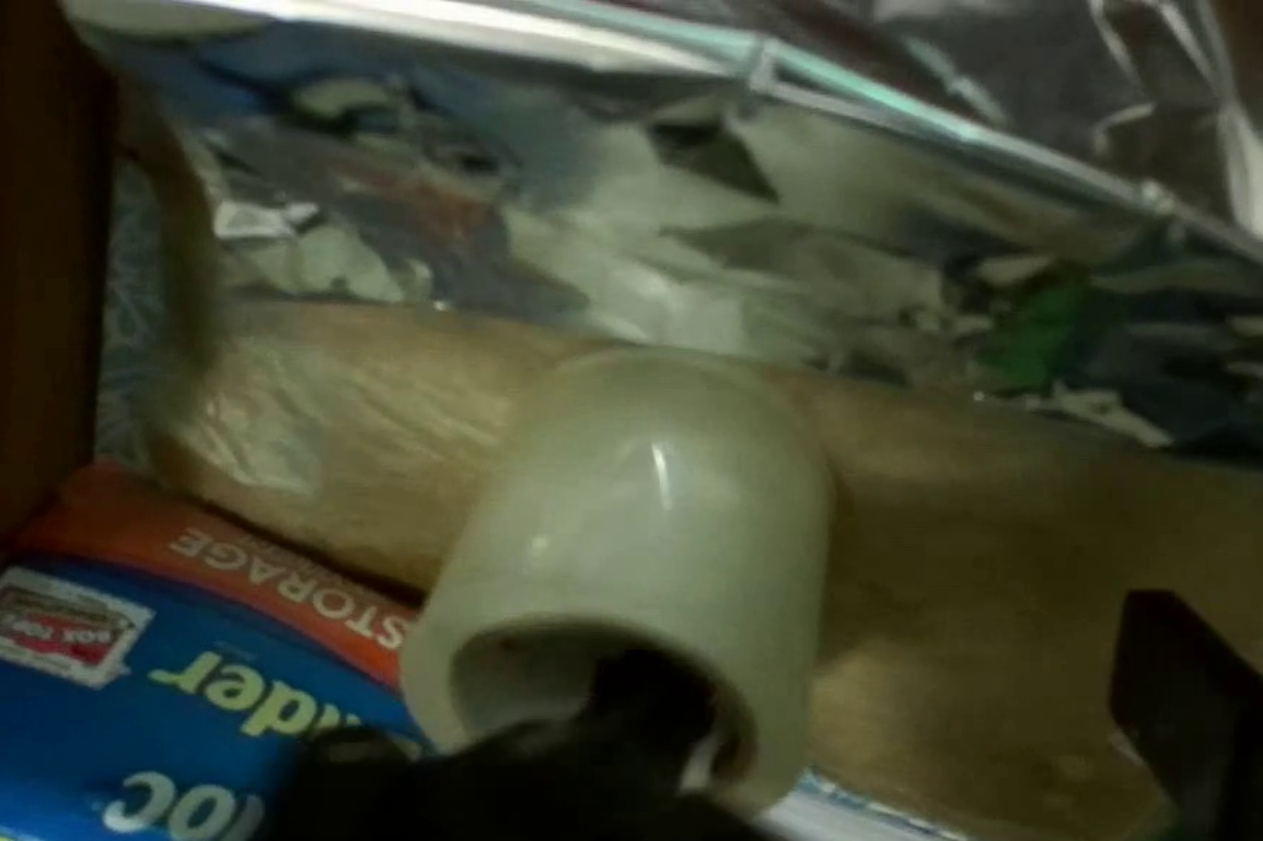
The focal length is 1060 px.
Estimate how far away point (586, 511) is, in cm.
13.9
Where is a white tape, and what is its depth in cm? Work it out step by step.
Pixel: (673, 509)
Edge pixels: (462, 531), (820, 603)
Apparent span = sqrt((820 - 462)**2 + (603 - 531)**2) = 365 px
Physical span ~ 5.0 cm
Distance from the camera = focal length * physical span / apparent span = 1060 * 5.0 / 365 = 14.5 cm
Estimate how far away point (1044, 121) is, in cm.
12.1
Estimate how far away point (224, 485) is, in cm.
19.7
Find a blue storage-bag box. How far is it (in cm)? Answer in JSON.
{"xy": [73, 711], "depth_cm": 16.5}
